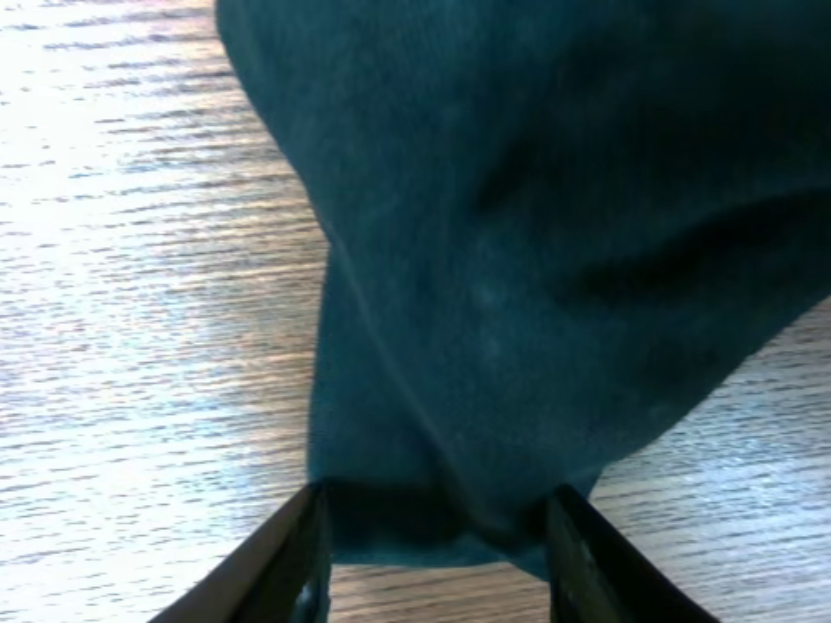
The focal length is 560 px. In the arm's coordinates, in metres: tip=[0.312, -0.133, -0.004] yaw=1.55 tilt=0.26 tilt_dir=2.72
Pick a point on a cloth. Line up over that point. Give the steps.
Cloth: at (610, 173)
Going straight down, the gripper lands at: (435, 501)
Offset right in the image ≈ 0.023 m
Offset up in the image ≈ 0.055 m
Image right, in the arm's axes = (cos(yaw), sin(yaw)) = (cos(1.55), sin(1.55)) = (0.021, 1.000)
Image up, in the arm's axes = (-sin(yaw), cos(yaw)) = (-1.000, 0.021)
Move = offset right × image right + offset up × image up = 0.023 × (0.021, 1.000) + 0.055 × (-1.000, 0.021) = (-0.055, 0.024) m
Goal = tip + move = (0.312, -0.133) + (-0.055, 0.024) = (0.257, -0.109) m
Distance to move = √((-0.055)² + 0.024²) = 0.060 m
Lined up before moving (within 0.02 m)? 0.060 ≥ 0.02, so no
